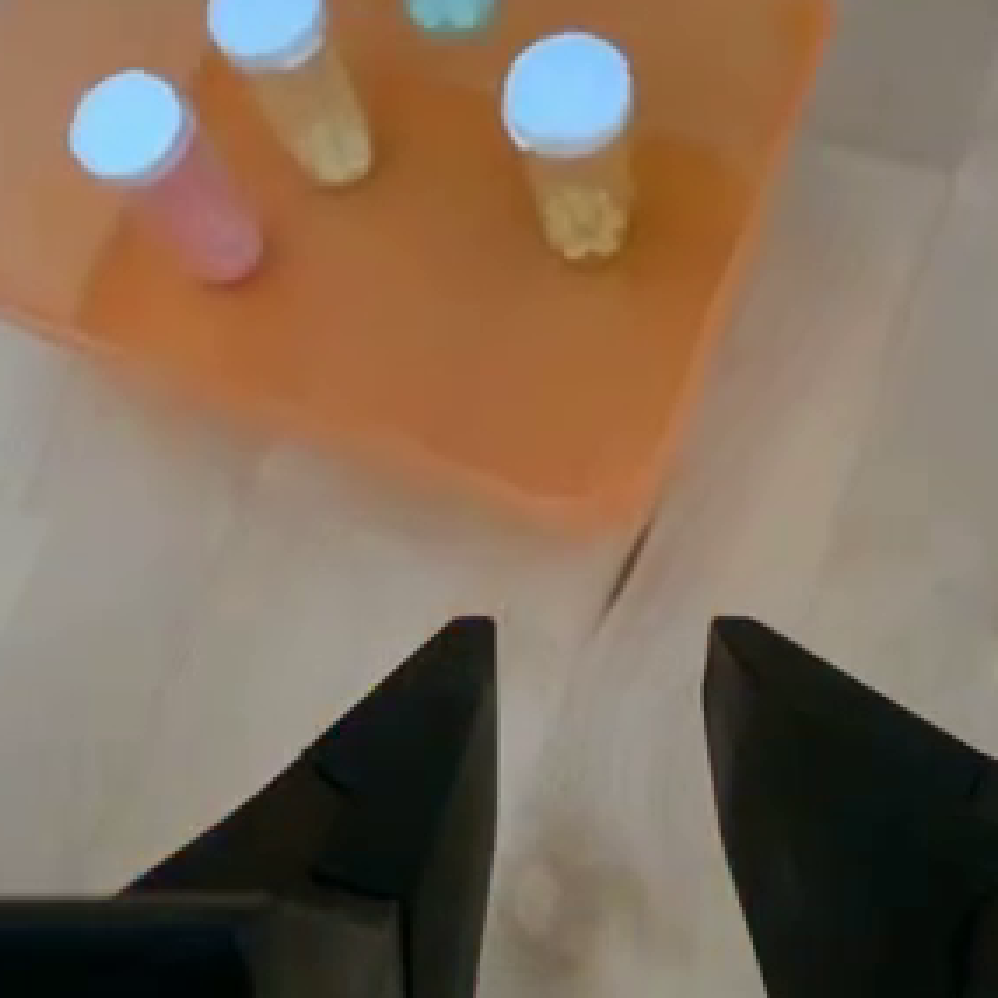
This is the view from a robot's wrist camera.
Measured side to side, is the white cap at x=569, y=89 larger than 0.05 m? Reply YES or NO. NO
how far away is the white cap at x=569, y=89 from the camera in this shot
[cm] 23.8 cm
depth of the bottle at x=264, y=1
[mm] 255 mm
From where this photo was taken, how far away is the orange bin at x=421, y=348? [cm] 30.0 cm
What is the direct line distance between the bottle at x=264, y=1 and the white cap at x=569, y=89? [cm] 7.5 cm
